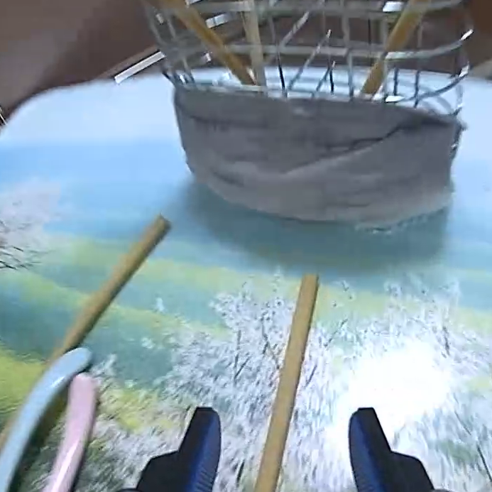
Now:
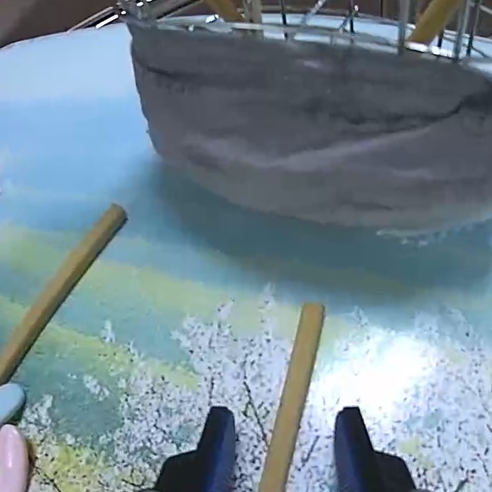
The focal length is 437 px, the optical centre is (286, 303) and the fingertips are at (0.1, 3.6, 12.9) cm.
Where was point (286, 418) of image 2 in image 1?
[292, 354]
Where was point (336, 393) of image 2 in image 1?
[328, 334]
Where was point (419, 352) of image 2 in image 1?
[388, 304]
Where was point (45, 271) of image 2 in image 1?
[104, 268]
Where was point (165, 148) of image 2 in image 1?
[200, 170]
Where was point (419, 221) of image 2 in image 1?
[381, 213]
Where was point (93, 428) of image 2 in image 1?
[149, 373]
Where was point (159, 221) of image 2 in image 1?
[195, 226]
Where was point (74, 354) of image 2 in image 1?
[133, 324]
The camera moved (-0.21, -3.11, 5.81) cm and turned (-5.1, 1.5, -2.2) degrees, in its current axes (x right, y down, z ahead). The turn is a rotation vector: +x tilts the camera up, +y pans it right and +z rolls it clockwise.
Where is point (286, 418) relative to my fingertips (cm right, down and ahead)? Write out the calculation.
Same point in image 1: (292, 354)
Lens distortion: small
Corrected for the turn = (292, 354) rotated by (5.1, -1.5, 2.2) degrees = (279, 315)
Disparity in y = 315 - 418 = -103 px
Pixels from centre = 315 - 303 = 12 px
Depth = (focal length * move down - pixels from centre * move ahead) / disparity = (437 * (-3.11) - 12 * 5.81) / (-103) = (-1359.07 - 69.72) / (-103) = -1428.79 / (-103) = 13.9 cm
Right of the camera = (x - centre x) * depth / focal length = (286 - 286) * 13.9 / 437 = 0.0 cm
Down from the camera = (y - centre y) * depth / focal length = (418 - 303) * 13.9 / 437 = 3.7 cm
From the fingertips = (right, down, depth) - fingertips = (0.0, 3.7, 13.9) - (0.1, 3.6, 12.9) = (-0.1, 0.1, 1.0) cm
If I closed now, would that point be between the fingertips? maybe
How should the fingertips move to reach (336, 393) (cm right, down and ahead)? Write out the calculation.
Same point in image 1: (328, 334)
Lens distortion: small
Corrected for the turn = (328, 334) rotated by (5.1, -1.5, 2.2) degrees = (316, 296)
Disparity in y = 296 - 393 = -97 px
Pixels from centre = 296 - 303 = -7 px
Depth = (focal length * move down - pixels from centre * move ahead) / disparity = (437 * (-3.11) - (-7) * 5.81) / (-97) = (-1359.07 - (-40.67)) / (-97) = -1318.4 / (-97) = 13.6 cm
Right of the camera = (x - centre x) * depth / focal length = (336 - 286) * 13.6 / 437 = 1.6 cm
Down from the camera = (y - centre y) * depth / focal length = (393 - 303) * 13.6 / 437 = 2.8 cm
From the fingertips = (right, down, depth) - fingertips = (1.6, 2.8, 13.6) - (0.1, 3.6, 12.9) = (1.5, -0.8, 0.7) cm
If I closed now, would that point be between the fingertips? maybe
